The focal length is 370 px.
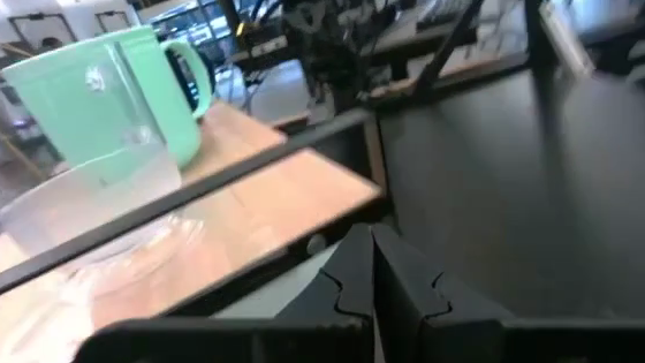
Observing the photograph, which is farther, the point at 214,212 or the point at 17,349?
the point at 214,212

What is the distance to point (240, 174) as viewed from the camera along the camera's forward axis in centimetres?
11.9

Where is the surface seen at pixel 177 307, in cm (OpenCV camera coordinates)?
(-4.9, 4.3, 12.8)

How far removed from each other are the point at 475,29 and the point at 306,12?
1.859ft

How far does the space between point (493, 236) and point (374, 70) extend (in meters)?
0.743

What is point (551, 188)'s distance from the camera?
34.1 centimetres

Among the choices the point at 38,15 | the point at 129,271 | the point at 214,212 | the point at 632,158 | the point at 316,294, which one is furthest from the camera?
the point at 38,15

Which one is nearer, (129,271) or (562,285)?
(129,271)

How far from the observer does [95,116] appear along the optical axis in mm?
170

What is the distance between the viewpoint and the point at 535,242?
290 mm

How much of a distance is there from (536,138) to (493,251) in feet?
0.667

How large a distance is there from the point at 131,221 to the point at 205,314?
4.4 cm

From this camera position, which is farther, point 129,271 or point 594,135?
point 594,135

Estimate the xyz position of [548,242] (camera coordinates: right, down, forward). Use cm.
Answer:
(17.9, 4.8, 28.6)

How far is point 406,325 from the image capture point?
0.227 ft

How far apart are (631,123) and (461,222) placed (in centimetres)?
23.6

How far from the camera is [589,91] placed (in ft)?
1.601

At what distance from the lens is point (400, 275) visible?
72 mm

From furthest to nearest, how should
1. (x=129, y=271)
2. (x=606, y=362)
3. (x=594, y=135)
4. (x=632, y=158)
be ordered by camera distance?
1. (x=594, y=135)
2. (x=632, y=158)
3. (x=129, y=271)
4. (x=606, y=362)

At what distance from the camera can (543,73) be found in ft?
1.954

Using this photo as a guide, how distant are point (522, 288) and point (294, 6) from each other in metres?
0.416

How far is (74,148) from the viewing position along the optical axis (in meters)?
0.168

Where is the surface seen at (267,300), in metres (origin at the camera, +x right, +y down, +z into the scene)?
(-0.020, 0.044, 0.139)
